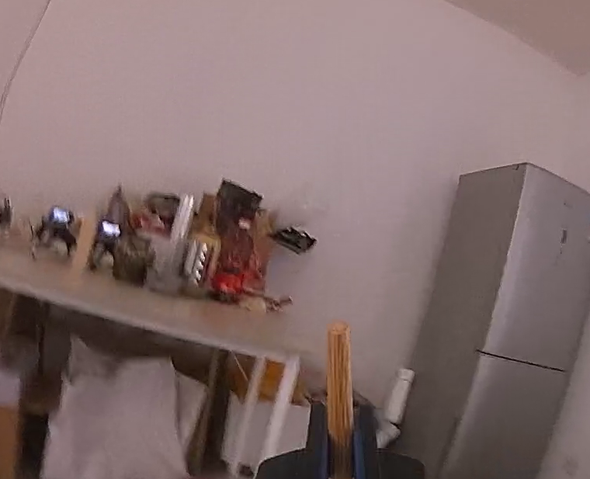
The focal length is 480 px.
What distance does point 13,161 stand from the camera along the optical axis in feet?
7.174

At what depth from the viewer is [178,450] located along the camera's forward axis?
61.15 inches

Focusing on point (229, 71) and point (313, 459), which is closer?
point (313, 459)

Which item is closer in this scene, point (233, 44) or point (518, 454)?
point (518, 454)

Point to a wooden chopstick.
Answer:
[338,368]

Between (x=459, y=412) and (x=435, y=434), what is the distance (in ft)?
0.626

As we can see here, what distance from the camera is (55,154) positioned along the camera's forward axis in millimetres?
2220

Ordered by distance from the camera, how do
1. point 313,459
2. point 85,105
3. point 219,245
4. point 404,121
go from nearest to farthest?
point 313,459 < point 219,245 < point 85,105 < point 404,121

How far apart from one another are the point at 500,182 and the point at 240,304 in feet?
4.630

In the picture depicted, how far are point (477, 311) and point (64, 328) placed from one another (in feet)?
6.202

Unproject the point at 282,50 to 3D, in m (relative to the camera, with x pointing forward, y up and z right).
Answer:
(2.452, 1.025, -0.081)

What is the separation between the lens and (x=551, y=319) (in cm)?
200.2

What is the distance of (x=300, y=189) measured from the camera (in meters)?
2.417

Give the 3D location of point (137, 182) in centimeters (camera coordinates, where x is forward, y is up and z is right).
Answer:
(227.2, 29.3, -77.7)

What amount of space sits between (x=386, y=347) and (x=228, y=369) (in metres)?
0.906

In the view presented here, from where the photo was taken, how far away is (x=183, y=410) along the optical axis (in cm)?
160.9

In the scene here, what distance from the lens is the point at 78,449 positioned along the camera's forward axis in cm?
133.4

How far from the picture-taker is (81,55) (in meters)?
2.271
